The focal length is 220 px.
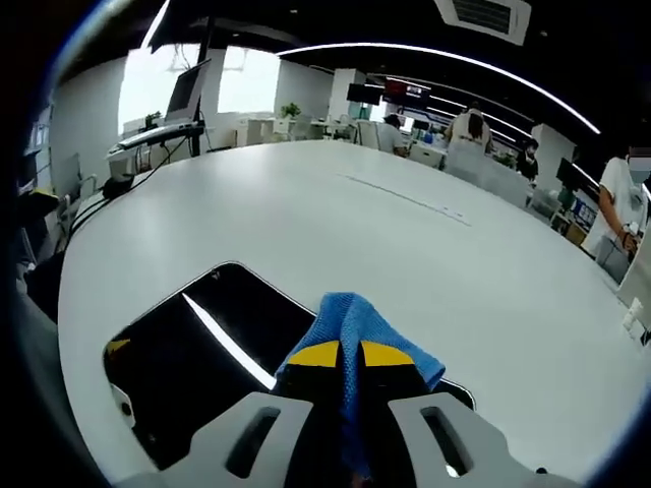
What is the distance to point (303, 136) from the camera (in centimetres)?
318.2

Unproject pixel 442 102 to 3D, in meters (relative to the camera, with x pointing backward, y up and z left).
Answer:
(-4.468, 4.034, -2.931)

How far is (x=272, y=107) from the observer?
14.396 feet

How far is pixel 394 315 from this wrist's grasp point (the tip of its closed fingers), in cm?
4.9

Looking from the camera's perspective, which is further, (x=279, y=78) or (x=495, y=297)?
(x=279, y=78)

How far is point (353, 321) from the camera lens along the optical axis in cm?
12.0

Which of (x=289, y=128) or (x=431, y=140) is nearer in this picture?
(x=289, y=128)

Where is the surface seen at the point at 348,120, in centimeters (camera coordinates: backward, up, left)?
(-378.9, 253.4, -20.2)

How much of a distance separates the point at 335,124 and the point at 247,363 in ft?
13.879

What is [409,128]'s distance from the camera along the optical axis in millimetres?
2466

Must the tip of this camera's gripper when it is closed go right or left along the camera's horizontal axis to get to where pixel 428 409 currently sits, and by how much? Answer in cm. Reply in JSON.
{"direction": "right", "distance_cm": 1.8}

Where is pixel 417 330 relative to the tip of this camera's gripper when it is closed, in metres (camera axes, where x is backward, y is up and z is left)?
(-0.024, -0.012, -0.051)

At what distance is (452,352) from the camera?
0.445 ft

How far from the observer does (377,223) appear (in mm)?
297

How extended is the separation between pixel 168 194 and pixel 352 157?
0.592 meters

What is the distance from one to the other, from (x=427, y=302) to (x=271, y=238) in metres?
0.174

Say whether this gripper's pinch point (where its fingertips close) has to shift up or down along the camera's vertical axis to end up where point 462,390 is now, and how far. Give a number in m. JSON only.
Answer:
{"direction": "down", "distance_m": 0.043}

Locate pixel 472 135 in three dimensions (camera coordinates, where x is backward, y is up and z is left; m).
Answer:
(-1.635, 1.112, -1.352)

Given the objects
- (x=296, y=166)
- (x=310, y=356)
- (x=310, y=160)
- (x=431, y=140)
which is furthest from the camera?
(x=431, y=140)

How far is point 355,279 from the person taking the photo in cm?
19.4

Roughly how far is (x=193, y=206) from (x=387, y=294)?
29.0 centimetres

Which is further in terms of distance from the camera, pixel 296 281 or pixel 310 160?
pixel 310 160

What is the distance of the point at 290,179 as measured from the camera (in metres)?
0.402

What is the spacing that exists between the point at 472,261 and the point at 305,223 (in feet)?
0.757

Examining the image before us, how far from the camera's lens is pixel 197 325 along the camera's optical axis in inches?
4.66

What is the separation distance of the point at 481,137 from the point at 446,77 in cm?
390.2

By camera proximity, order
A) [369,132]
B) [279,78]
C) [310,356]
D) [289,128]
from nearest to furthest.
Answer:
[310,356], [369,132], [289,128], [279,78]
